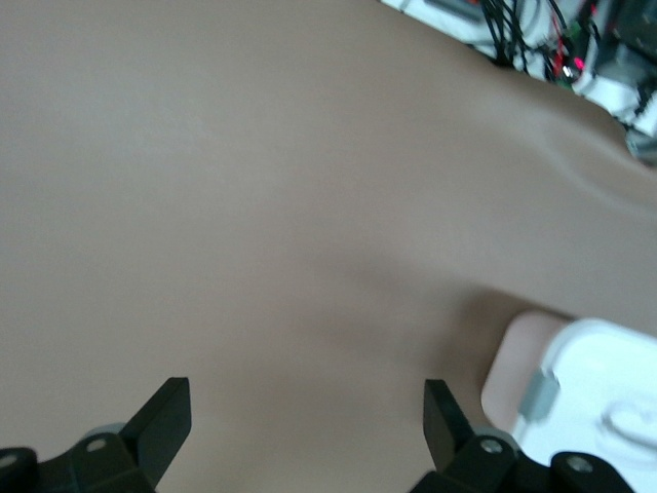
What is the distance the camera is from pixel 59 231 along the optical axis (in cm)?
56.1

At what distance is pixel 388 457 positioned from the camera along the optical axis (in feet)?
2.171

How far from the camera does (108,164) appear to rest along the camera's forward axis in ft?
1.831

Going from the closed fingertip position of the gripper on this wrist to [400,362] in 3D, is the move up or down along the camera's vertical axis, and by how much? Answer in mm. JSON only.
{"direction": "down", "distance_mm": 118}

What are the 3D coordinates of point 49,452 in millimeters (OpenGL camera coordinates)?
(-425, -304, -595)

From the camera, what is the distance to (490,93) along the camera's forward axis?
1.999 ft

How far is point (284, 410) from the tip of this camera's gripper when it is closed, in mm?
509

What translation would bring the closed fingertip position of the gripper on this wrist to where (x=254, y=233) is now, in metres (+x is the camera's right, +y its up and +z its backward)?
(-0.105, 0.088, -0.429)

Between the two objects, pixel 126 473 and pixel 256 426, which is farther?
pixel 256 426

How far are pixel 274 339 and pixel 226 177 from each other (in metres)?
0.256

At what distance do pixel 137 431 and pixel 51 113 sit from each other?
1.935 ft

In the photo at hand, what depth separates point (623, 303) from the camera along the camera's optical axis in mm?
679

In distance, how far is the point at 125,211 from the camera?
1.864 ft

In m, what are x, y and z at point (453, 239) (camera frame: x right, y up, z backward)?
(0.192, 0.018, -0.630)

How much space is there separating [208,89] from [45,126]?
0.748 feet

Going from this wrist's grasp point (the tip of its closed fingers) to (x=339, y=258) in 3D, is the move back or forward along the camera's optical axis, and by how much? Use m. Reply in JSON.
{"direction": "forward", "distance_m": 0.449}

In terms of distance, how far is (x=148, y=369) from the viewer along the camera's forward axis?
0.598 m

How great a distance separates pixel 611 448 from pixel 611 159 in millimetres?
437

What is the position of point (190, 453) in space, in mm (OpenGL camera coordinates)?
(-223, -319, -622)

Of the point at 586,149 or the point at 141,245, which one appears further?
the point at 586,149

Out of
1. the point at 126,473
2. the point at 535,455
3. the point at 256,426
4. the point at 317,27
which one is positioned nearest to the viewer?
the point at 126,473

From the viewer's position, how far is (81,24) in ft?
1.751

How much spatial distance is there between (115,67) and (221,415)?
53.2cm

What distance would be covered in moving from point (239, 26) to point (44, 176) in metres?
0.344

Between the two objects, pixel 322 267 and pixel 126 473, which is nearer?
pixel 126 473

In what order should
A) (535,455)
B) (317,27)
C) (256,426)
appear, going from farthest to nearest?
1. (256,426)
2. (317,27)
3. (535,455)

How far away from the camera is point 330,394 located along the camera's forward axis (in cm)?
63.7
